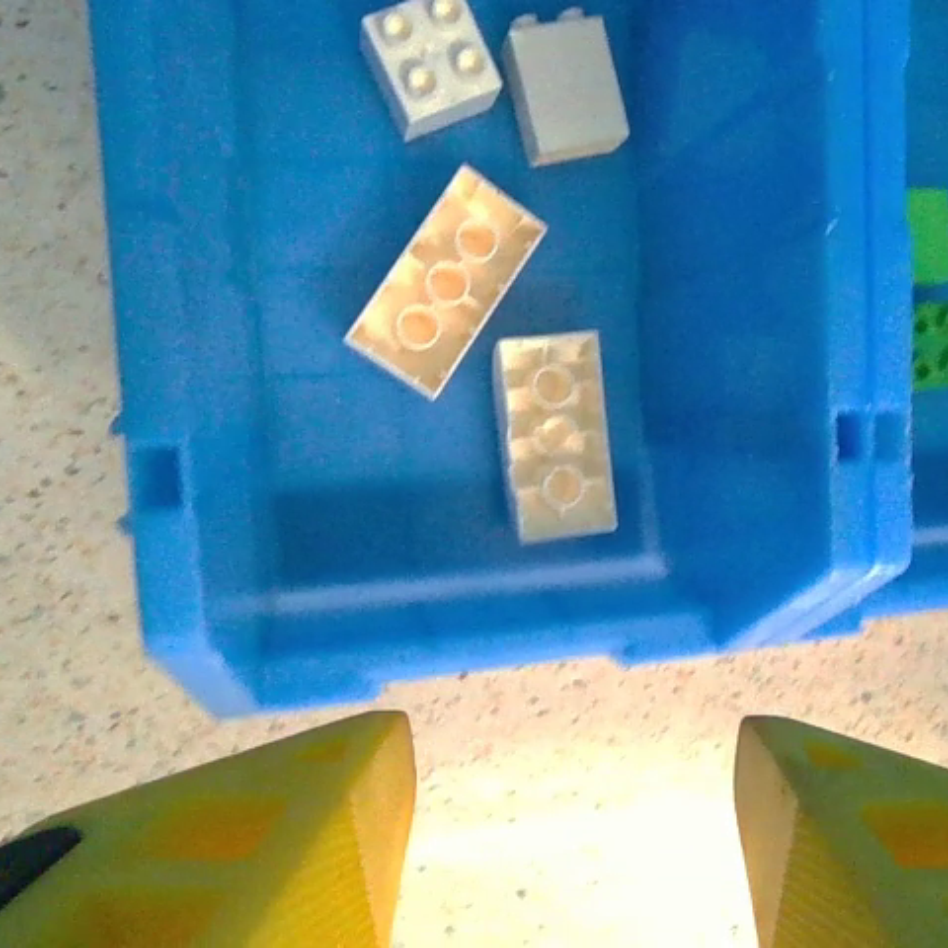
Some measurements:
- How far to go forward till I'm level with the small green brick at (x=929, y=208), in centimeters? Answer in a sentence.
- The fingertips would draw level with the small green brick at (x=929, y=208) after a forward move of 21.1 centimeters.
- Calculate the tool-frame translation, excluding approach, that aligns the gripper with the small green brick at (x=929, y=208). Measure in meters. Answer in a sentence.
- Aligning the claw with the small green brick at (x=929, y=208) in the gripper's own frame takes 0.121 meters right and 0.035 meters up.
